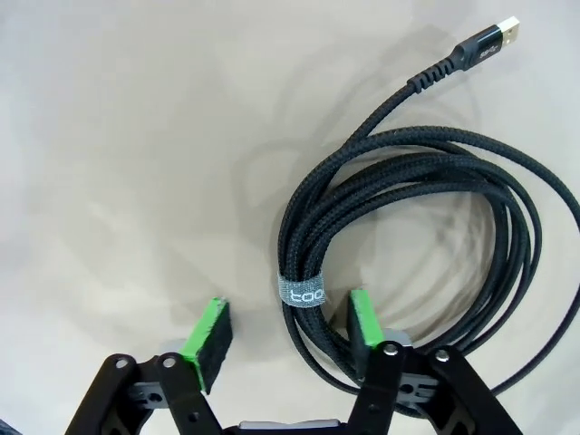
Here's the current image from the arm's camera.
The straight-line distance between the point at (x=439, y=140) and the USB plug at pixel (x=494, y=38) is 4.8 cm.
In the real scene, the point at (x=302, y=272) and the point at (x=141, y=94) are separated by 9.4 cm, point to point.
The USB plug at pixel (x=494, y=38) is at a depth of 9.2 cm.
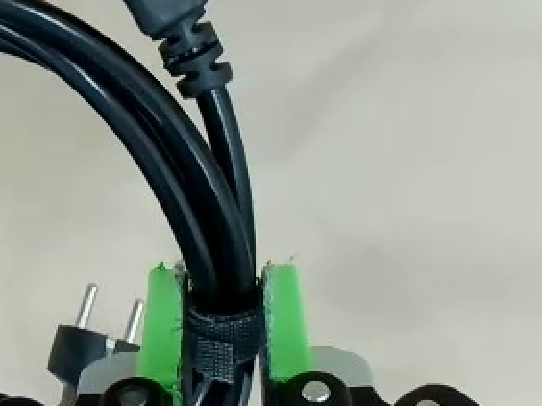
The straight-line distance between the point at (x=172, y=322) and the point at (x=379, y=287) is 24.9 cm.
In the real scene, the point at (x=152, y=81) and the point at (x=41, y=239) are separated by 24.6 cm, point to point.
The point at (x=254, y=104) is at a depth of 31.3 cm.
